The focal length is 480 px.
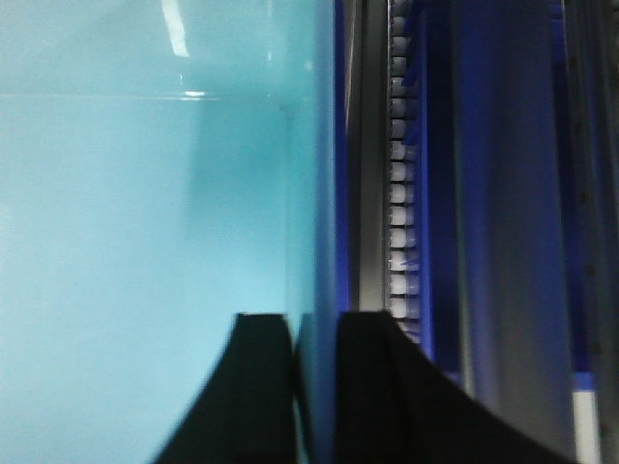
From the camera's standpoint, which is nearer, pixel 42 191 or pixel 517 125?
pixel 517 125

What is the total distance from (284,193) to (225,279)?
52mm

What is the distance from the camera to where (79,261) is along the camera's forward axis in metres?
0.203

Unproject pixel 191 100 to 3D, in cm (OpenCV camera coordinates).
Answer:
(-5.2, -5.1, 21.2)

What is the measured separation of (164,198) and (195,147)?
2.7 centimetres

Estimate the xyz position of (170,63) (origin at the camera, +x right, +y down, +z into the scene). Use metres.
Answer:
(-0.059, -0.065, 0.203)

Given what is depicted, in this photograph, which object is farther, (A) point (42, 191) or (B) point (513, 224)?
(A) point (42, 191)

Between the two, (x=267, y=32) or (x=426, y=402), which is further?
(x=267, y=32)

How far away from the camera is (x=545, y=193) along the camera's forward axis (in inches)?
7.10

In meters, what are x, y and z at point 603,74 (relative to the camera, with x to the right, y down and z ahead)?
(0.143, -0.069, 0.236)

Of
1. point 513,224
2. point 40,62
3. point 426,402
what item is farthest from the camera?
point 40,62

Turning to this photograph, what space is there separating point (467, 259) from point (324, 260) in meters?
0.097

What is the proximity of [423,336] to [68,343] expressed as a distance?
0.500ft

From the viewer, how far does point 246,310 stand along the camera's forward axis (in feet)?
0.733

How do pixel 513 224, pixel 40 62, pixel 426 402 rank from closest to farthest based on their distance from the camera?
pixel 426 402 < pixel 513 224 < pixel 40 62

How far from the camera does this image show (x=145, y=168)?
0.208 meters

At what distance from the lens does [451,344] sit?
0.183 metres

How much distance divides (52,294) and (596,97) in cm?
26.9

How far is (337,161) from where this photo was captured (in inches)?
12.44

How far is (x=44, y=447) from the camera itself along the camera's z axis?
0.206 metres

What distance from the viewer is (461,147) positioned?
7.40 inches

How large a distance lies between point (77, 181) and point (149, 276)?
0.179 feet

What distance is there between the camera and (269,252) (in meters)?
0.225
